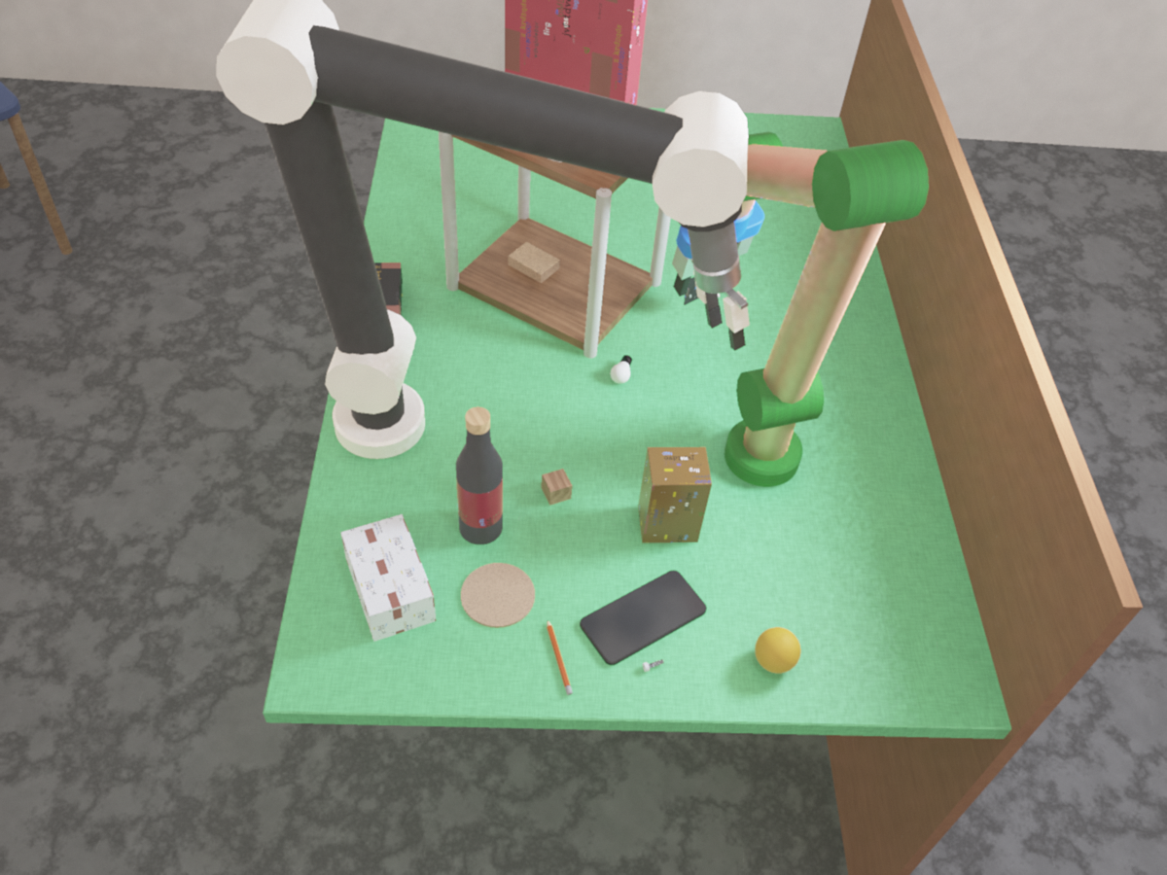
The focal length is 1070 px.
How much distance separates the camera from the coaster at <497, 595>?
about 139cm

Figure out the depth difference between the spot at <718, 17> and the closer phone at <642, 616>
about 185cm

I'd like to know how much farther the spot at <511, 742> is than the ball at <777, 649> from where the camera is.
about 77cm

From this vantage point, how far off is the spot at <837, 269>?
about 121cm

Roughly how far is the phone at <642, 616> from the coaster at <497, 595> in the actual scene?
about 19cm

What distance is the spot at <318, 393> from the camera at?
about 264cm

